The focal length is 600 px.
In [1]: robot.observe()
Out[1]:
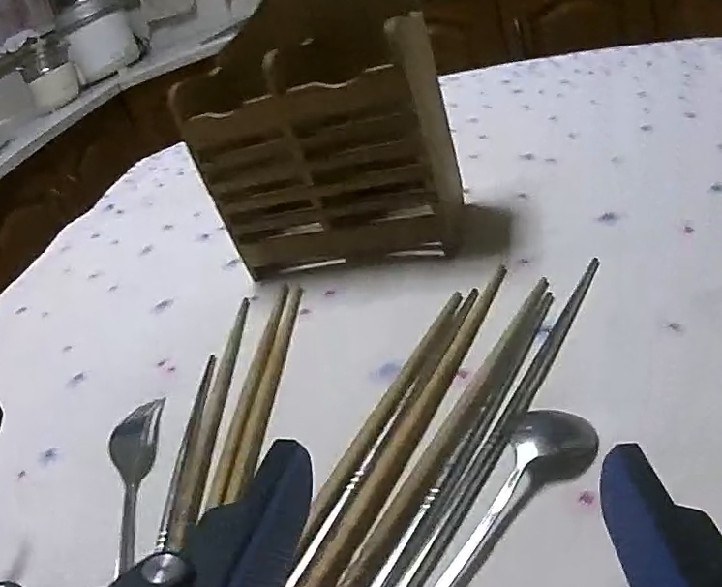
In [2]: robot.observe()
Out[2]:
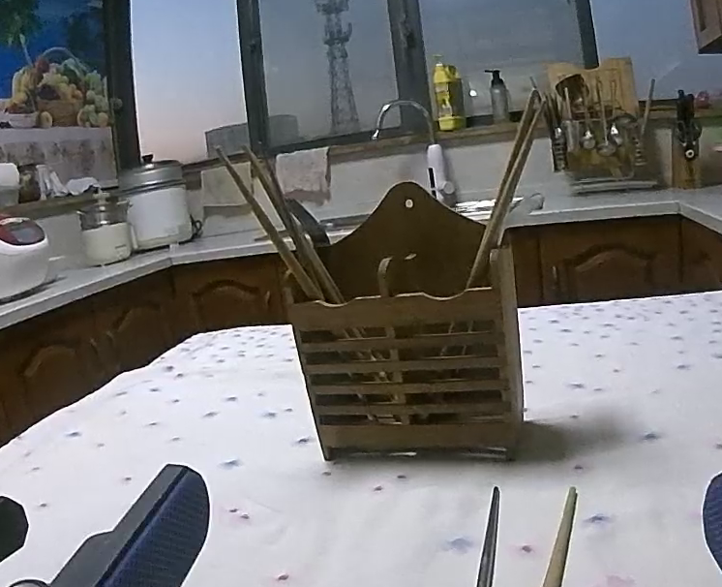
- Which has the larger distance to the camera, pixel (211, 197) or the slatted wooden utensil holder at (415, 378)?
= pixel (211, 197)
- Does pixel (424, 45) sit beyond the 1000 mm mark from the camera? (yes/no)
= Yes
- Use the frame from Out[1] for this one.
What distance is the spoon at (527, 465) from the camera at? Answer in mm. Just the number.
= 207
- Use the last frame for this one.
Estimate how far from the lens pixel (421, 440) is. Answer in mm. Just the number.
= 392
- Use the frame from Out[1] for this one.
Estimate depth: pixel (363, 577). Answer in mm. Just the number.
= 189
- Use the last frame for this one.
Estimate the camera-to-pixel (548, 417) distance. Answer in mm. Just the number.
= 419
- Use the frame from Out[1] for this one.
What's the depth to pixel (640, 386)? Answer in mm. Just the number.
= 216
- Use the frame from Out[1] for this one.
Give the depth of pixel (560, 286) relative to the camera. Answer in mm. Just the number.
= 284
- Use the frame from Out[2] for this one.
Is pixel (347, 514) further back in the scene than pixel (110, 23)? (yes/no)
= No
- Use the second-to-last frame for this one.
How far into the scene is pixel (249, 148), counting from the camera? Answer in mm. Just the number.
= 336
